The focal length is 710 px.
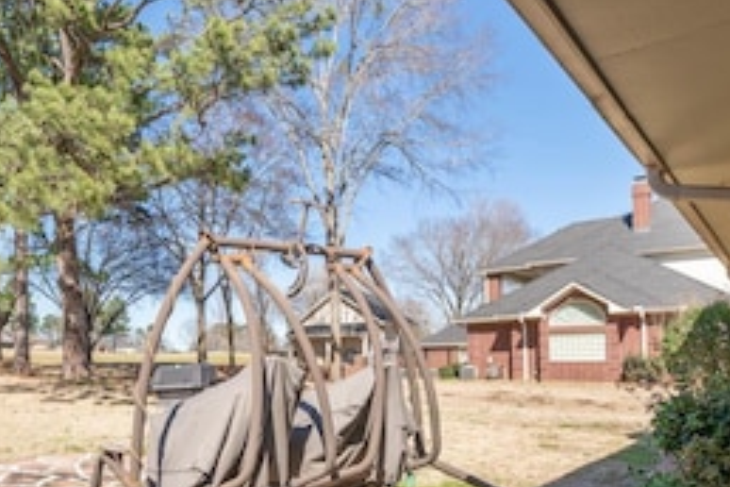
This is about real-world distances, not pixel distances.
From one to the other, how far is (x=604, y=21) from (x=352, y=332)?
3738 mm

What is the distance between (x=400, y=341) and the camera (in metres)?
4.75

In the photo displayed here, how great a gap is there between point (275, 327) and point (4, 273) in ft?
34.3

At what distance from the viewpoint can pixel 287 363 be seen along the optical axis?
403cm

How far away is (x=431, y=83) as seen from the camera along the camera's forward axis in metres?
20.3

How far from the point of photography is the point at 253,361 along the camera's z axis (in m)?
3.70

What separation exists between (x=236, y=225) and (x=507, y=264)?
54.6 feet

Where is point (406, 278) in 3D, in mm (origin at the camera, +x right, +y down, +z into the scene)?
(1818, 2208, 41400)

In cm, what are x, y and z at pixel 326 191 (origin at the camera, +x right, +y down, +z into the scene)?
(-125, -131, 2011)

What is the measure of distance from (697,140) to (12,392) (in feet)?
49.2

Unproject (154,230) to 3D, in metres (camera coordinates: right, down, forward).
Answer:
(-6.31, -0.38, 20.55)

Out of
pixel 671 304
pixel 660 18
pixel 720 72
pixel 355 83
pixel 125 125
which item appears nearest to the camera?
pixel 660 18

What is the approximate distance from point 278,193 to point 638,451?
1271 cm

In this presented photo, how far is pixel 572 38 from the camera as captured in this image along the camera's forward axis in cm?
324

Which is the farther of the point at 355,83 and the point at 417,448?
the point at 355,83

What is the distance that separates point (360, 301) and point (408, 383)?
2.82 ft

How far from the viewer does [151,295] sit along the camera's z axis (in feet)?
85.8

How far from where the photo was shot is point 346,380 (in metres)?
4.33

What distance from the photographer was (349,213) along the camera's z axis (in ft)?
67.9

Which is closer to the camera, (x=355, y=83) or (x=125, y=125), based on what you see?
(x=125, y=125)

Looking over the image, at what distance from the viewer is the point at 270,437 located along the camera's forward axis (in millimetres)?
3823

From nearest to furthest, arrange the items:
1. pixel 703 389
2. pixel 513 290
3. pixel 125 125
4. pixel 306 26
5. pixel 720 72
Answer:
pixel 720 72
pixel 703 389
pixel 125 125
pixel 306 26
pixel 513 290

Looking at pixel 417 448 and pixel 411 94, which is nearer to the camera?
pixel 417 448
